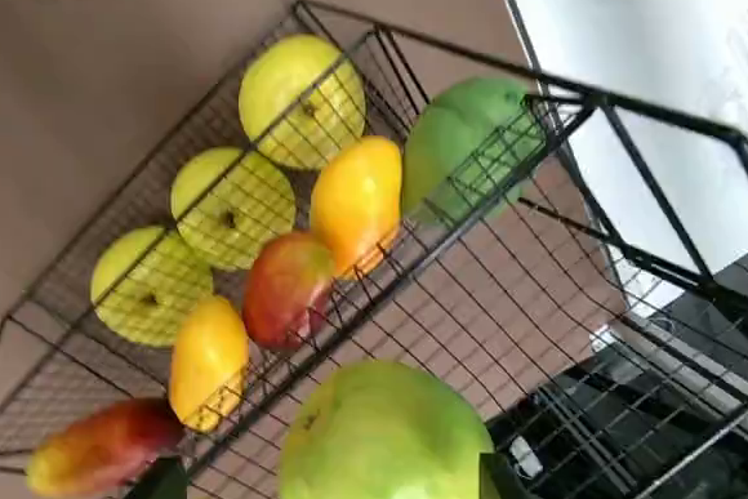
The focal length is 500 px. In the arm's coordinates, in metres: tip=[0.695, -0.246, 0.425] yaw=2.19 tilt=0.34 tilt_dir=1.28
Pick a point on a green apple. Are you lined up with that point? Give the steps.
Green apple: pixel (382, 469)
Spot straight below the gripper: (287, 253)
Error right in the picture ≈ 0.018 m
Error up in the picture ≈ -0.018 m
Picture right, in the arm's axes = (cos(yaw), sin(yaw)) = (cos(2.19), sin(2.19)) = (-0.580, 0.814)
Picture up, in the arm's axes = (-sin(yaw), cos(yaw)) = (-0.814, -0.580)
Move = error right * picture right + error up * picture up = 0.018 * (-0.580, 0.814) + (-0.018) * (-0.814, -0.580) = (0.004, 0.025) m
Goal = tip + move = (0.695, -0.246) + (0.004, 0.025) = (0.699, -0.221) m
Length of the move = sqrt(0.004^2 + 0.025^2) = 0.025 m
Lined up (within 0.02 m)? 0.025 >= 0.02, so no
